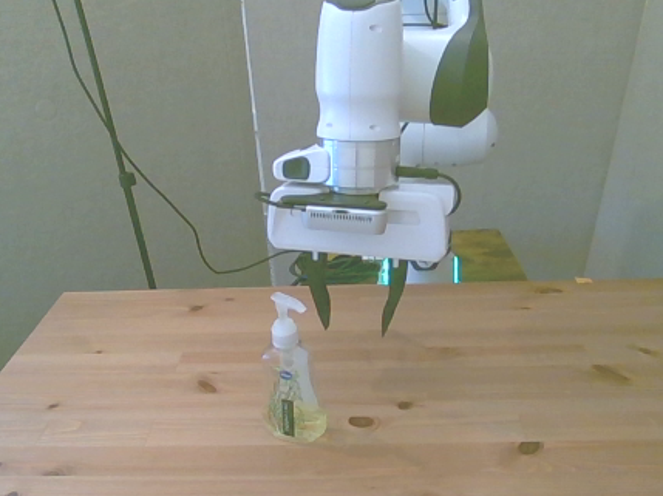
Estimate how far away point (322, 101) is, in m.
0.592
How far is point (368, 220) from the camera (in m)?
0.642
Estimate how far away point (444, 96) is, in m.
0.626
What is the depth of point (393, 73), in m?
0.571
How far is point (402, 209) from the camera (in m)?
0.630
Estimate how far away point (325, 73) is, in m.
0.572
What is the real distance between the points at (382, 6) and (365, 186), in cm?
15.9
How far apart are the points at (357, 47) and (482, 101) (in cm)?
16.2
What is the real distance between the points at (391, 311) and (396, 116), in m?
0.208
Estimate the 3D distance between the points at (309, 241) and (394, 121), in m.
0.156
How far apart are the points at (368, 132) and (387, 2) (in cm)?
11.3
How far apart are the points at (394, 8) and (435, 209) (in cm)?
18.8
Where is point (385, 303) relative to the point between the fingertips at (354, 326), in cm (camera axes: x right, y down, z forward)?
3.3, -2.6, -3.6
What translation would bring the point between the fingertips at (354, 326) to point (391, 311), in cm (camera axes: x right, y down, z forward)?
4.1, -1.7, -3.4
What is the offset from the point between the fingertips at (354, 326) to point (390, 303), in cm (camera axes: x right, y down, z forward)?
3.9, -2.6, -3.7
